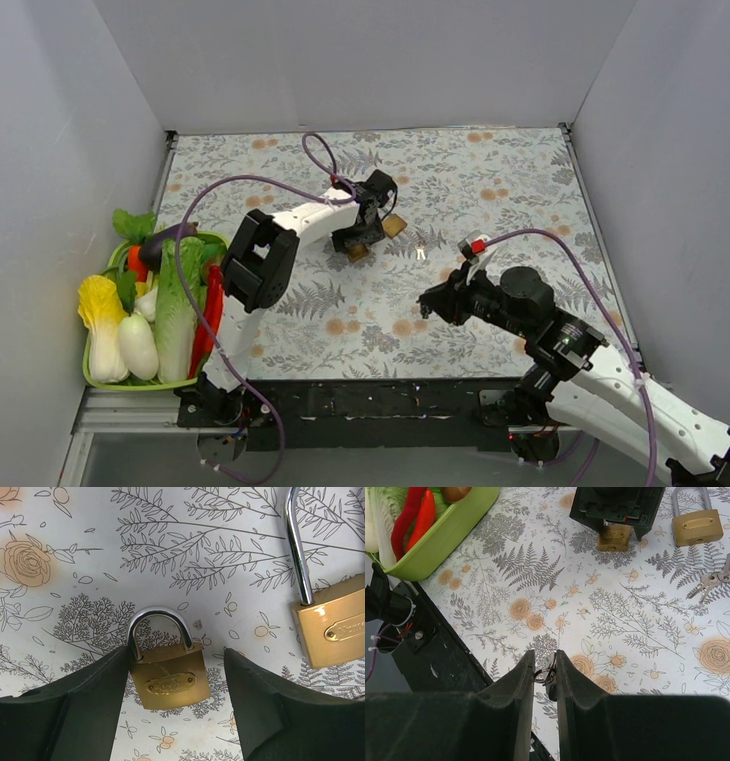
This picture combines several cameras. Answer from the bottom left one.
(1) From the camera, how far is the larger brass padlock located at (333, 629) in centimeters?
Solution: 12.6
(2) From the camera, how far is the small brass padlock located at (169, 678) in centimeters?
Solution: 14.1
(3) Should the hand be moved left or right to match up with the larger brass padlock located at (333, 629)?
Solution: right
